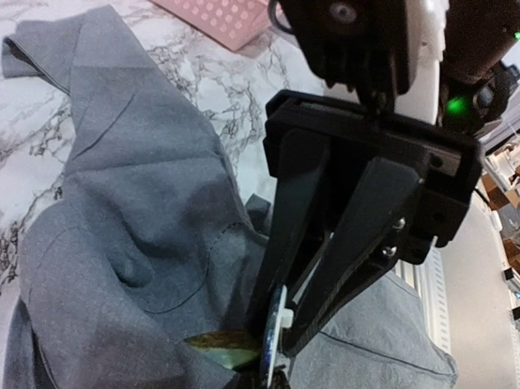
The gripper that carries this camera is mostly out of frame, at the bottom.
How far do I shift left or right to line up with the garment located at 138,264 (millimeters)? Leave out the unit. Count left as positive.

74

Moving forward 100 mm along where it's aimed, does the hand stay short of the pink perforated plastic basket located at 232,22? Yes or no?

yes

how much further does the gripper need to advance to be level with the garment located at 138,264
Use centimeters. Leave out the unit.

8.9

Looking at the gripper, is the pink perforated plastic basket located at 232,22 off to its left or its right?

left

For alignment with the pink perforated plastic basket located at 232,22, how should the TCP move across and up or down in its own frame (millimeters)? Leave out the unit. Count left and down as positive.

[39, -165]

